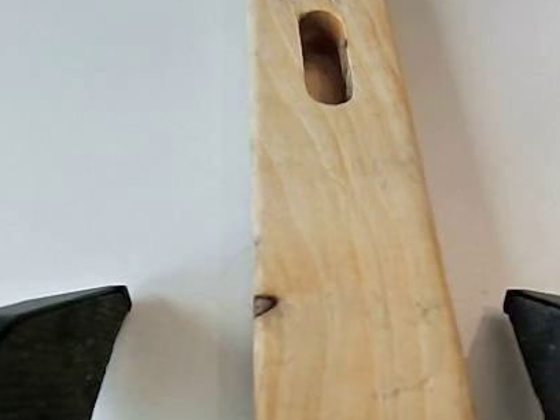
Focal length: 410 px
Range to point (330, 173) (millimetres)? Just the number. 85
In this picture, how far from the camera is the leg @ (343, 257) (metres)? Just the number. 0.077
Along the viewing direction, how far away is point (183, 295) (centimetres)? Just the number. 10.2
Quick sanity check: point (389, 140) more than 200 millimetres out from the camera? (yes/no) no
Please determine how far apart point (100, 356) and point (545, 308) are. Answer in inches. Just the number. 3.4
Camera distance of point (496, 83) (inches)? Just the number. 5.2
